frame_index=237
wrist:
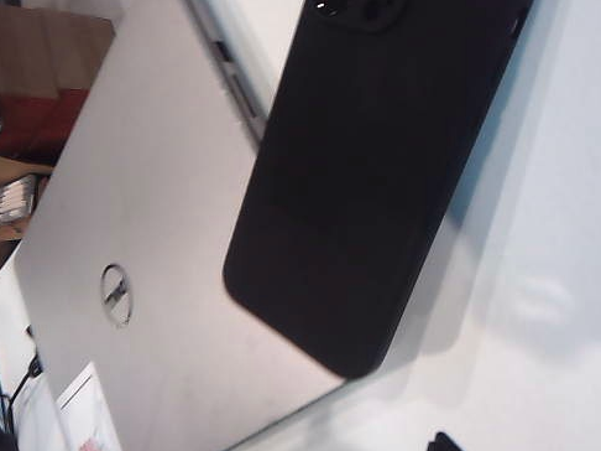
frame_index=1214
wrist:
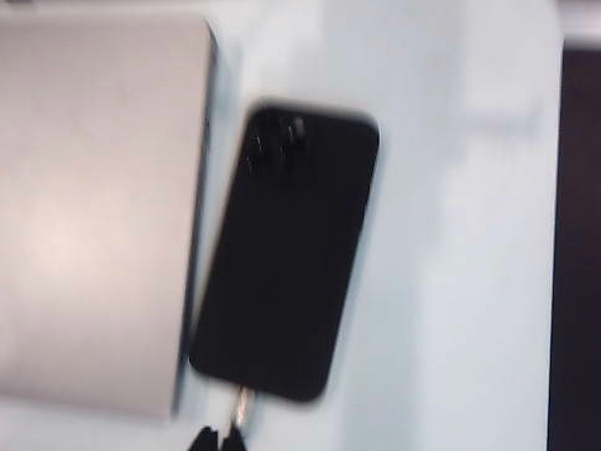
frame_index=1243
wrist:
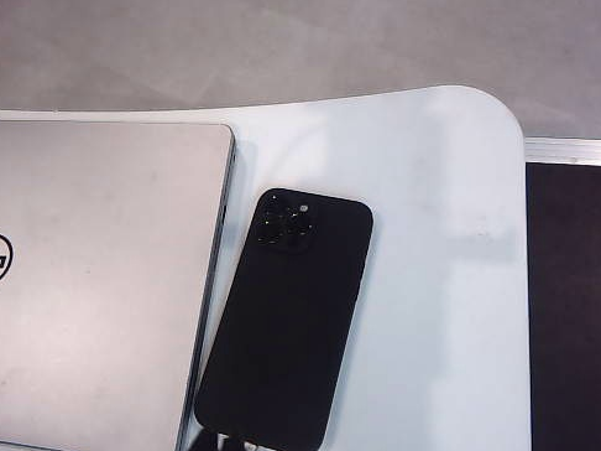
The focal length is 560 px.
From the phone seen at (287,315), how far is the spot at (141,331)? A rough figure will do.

4 inches

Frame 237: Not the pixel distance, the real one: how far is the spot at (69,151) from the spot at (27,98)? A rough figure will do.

50 inches

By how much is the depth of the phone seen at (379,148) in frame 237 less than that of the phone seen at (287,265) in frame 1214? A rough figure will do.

4 inches

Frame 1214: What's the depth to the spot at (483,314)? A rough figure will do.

12 inches

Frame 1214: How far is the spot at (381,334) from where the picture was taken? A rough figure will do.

12 inches

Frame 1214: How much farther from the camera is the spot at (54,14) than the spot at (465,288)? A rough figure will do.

2 inches

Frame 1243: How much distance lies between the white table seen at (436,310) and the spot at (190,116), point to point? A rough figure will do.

9 inches

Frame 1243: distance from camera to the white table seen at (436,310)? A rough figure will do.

14 inches

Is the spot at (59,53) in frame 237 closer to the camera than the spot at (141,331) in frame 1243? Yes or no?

no

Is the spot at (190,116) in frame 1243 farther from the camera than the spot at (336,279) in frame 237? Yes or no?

yes

